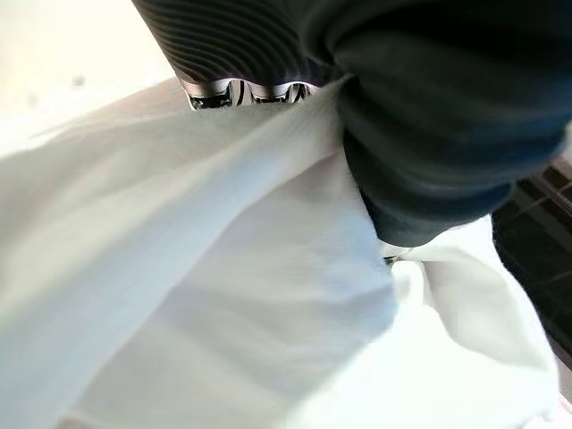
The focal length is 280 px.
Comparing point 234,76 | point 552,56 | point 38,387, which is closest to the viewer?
point 552,56

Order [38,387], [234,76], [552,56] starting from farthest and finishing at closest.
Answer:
[234,76] > [38,387] > [552,56]

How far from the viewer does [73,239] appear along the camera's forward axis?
0.070m

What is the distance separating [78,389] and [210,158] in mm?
65

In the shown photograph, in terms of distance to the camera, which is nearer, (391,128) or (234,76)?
(391,128)

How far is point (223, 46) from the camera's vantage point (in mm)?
71

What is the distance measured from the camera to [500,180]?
64 millimetres

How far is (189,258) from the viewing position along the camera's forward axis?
6.8cm

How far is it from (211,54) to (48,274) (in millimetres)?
67

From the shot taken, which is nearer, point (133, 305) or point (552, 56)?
point (552, 56)

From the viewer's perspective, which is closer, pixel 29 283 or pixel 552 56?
pixel 552 56

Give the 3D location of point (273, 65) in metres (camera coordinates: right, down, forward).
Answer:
(-0.005, -0.044, 0.074)

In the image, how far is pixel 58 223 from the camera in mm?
73

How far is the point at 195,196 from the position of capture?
65 millimetres

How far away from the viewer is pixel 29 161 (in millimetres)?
71

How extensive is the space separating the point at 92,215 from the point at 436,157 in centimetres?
8.1

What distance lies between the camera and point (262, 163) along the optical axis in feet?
0.217

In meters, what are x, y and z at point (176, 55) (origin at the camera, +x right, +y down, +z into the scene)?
(-0.031, -0.047, 0.076)

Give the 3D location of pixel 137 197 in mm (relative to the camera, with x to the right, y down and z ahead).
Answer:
(-38, -8, 70)

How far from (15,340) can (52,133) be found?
2.02 inches

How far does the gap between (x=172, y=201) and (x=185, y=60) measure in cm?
4.2

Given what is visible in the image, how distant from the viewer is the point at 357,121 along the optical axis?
6.0 cm
